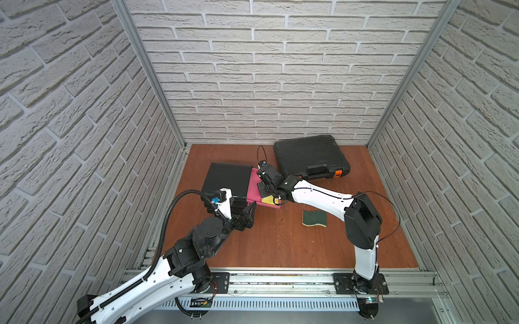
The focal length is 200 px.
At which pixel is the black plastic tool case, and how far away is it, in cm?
(315, 157), 107.6 cm
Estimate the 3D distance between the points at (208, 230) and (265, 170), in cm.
27.4
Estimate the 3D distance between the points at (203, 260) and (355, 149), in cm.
106.9
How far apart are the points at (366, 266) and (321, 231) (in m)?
0.296
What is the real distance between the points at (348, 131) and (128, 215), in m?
1.207
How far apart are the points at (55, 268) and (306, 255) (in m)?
0.796
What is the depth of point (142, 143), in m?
0.868
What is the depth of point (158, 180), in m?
1.010
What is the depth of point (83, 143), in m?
0.579
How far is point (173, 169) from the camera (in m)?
1.163
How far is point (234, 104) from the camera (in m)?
1.066
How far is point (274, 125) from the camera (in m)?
1.175
